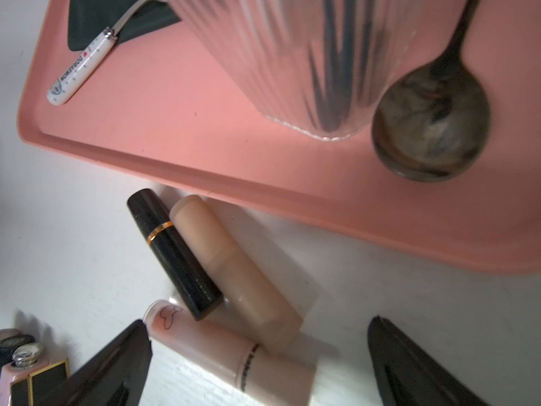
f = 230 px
Is the surface at (84,142) nearer to the camera than the surface at (201,352), or the other way round?
1) the surface at (201,352)
2) the surface at (84,142)
-> 1
Which one is farther, camera-wise: the surface at (219,345) or the surface at (218,94)?
1) the surface at (218,94)
2) the surface at (219,345)
-> 1
Is the surface at (210,68) at a shallower depth than the surface at (398,381)?
1) No
2) Yes
-> 1
camera to the surface at (216,317) distance pls
1) 12.5 cm
2) 20.2 cm
-> 1
